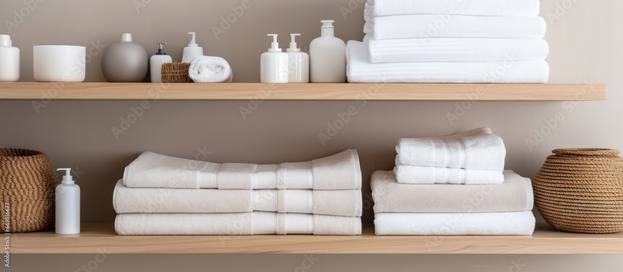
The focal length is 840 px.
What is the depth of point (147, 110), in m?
2.496
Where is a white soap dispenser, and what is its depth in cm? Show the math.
Position in the image: (67, 205)
Edge pixels: (66, 168), (68, 233)
Size in pixels = √((68 - 66)² + (233 - 168)²) = 65 px
Real size ≈ 17.7 cm
Distance from the camera = focal length × real size / size in pixels = 840 × 17.7 / 65 = 228.7 cm
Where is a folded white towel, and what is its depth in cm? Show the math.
Position in the image: (234, 225)
Edge pixels: (114, 223), (359, 225)
Size in pixels = √((359 - 114)² + (225 - 223)²) = 245 px
Real size ≈ 64.6 cm
Distance from the camera = focal length × real size / size in pixels = 840 × 64.6 / 245 = 221.5 cm
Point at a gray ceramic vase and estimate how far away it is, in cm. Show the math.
Position in the image: (125, 61)
Edge pixels: (101, 68), (147, 55)
Size in pixels = √((147 - 101)² + (68 - 55)²) = 48 px
Real size ≈ 13.3 cm
Distance from the camera = focal length × real size / size in pixels = 840 × 13.3 / 48 = 232.8 cm
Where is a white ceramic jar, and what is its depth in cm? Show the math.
Position in the image: (59, 63)
Edge pixels: (33, 63), (86, 64)
Size in pixels = √((86 - 33)² + (64 - 63)²) = 53 px
Real size ≈ 14.1 cm
Distance from the camera = focal length × real size / size in pixels = 840 × 14.1 / 53 = 223.5 cm
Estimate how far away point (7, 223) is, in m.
2.255
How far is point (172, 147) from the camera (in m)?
2.501
